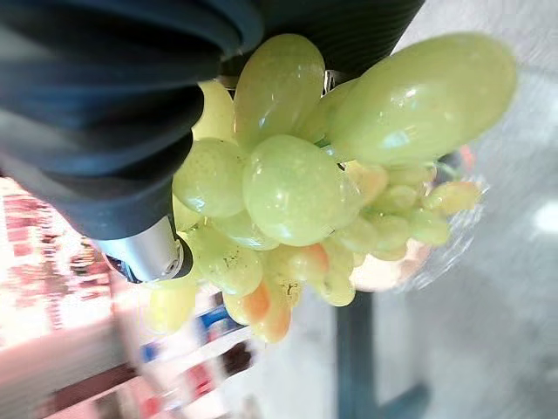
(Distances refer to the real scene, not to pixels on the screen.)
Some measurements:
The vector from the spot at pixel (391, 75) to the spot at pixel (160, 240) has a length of 7 centimeters.
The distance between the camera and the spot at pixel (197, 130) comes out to 10 centimeters.
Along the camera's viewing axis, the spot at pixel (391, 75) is 7 centimeters out.
